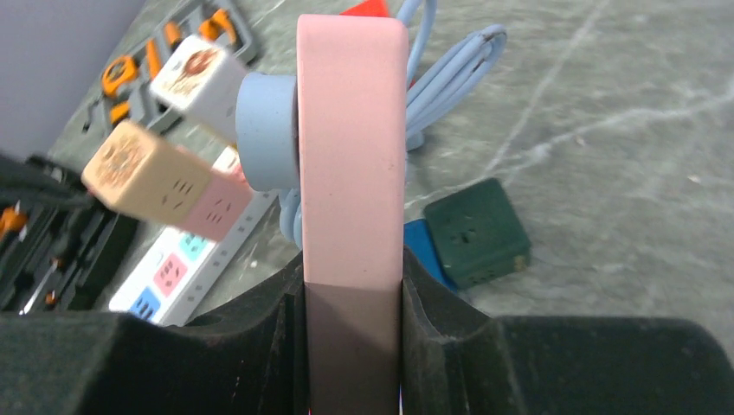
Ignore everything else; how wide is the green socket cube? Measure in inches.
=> About 2.2 in
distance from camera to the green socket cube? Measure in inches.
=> About 9.7 in
